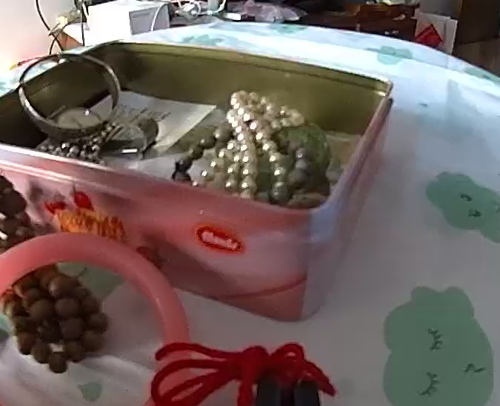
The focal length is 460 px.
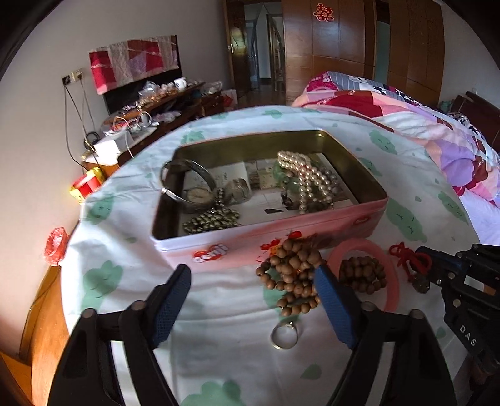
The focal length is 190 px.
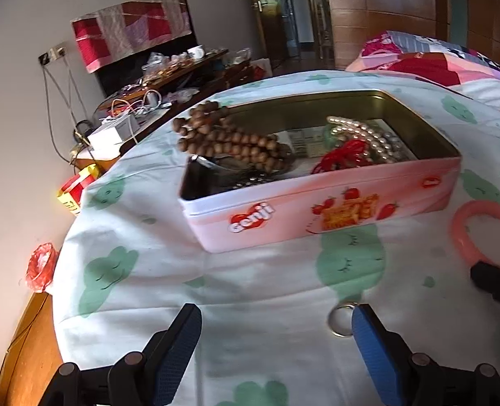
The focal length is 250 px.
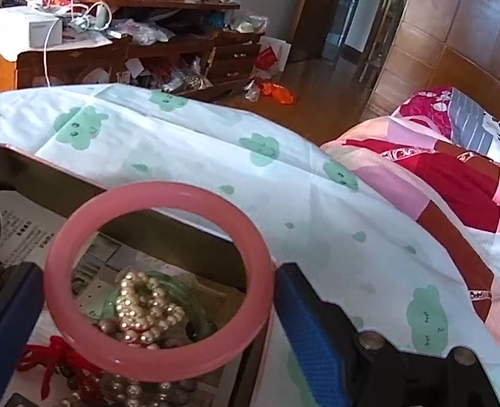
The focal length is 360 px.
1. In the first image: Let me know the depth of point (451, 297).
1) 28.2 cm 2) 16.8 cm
2)
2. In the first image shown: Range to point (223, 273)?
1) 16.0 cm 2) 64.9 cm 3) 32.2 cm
1)
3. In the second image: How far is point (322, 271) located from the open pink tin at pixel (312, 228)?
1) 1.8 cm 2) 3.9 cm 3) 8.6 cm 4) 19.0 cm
2)
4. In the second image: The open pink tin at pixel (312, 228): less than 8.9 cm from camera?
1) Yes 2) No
2)
